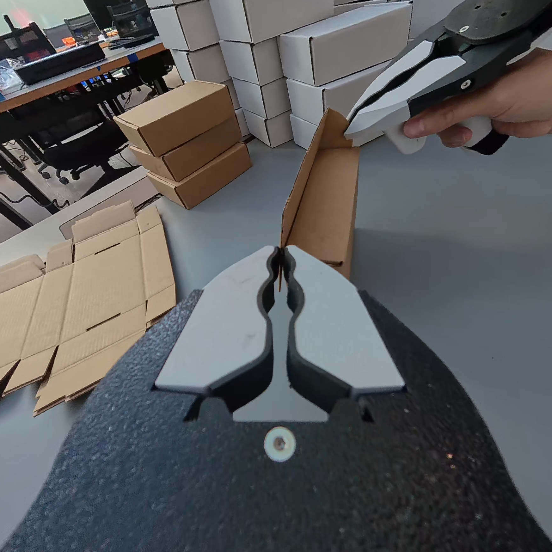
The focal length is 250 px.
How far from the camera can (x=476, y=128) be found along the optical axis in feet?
0.734

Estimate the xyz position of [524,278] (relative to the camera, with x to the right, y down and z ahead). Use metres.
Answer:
(0.231, 0.002, 0.230)

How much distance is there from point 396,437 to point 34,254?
54.6cm

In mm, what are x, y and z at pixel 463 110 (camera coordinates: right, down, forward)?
(144, -127, 188)

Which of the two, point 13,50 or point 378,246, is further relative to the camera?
point 13,50

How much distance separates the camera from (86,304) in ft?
1.067

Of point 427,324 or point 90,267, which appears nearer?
point 427,324

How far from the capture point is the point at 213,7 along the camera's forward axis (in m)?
0.382

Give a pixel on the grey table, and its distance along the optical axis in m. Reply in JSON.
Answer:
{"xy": [471, 261], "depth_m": 0.253}

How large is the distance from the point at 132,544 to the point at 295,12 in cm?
53.1

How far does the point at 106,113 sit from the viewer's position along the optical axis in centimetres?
244.8

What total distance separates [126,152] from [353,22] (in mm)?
3049

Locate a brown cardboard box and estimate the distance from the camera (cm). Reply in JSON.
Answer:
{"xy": [323, 202], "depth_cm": 19.5}

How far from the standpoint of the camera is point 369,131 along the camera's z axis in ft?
0.703

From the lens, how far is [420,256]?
270 mm

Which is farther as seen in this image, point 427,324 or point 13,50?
point 13,50

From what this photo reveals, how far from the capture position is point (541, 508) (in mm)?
146

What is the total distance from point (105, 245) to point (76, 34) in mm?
5286

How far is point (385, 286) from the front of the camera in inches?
10.11
